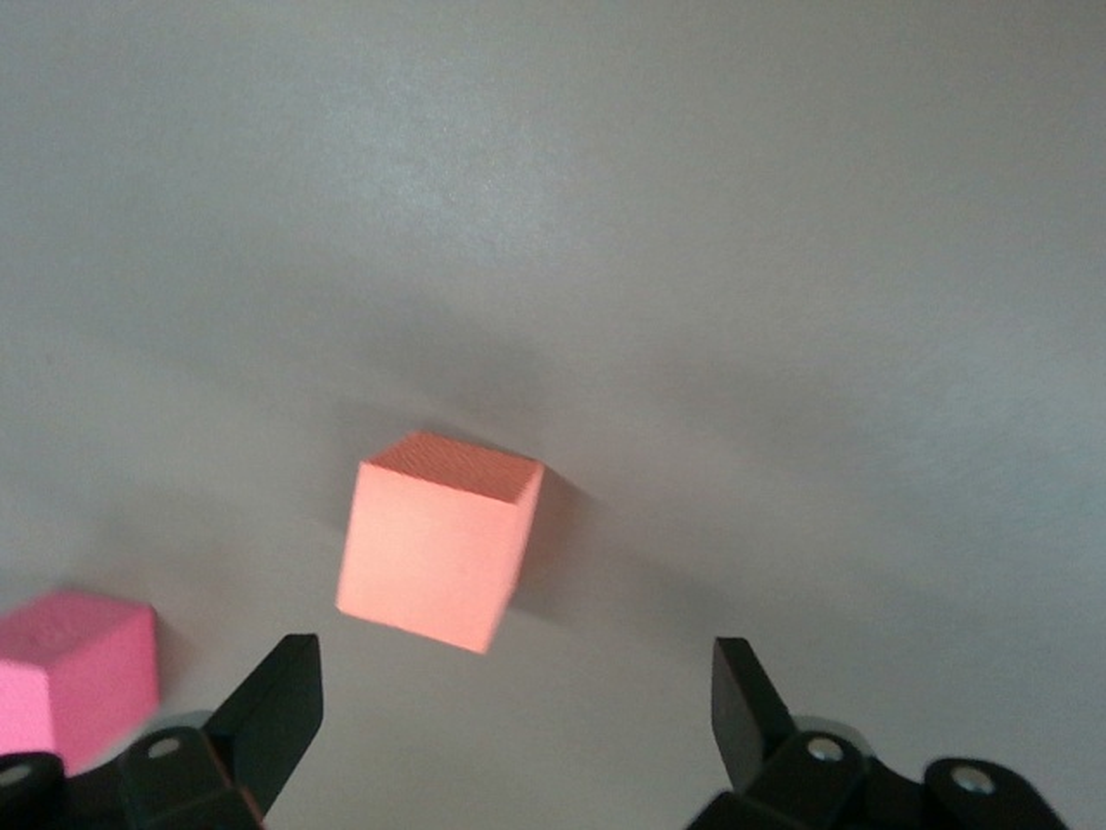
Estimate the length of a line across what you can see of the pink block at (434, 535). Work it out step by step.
Actual span: about 8.0 cm
Endpoints: (410, 631), (459, 442)
Span in pixels = sqrt((459 - 410)^2 + (631 - 442)^2) = 195 px
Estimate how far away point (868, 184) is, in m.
0.26
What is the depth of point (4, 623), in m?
0.32
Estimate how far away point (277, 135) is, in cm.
28.8
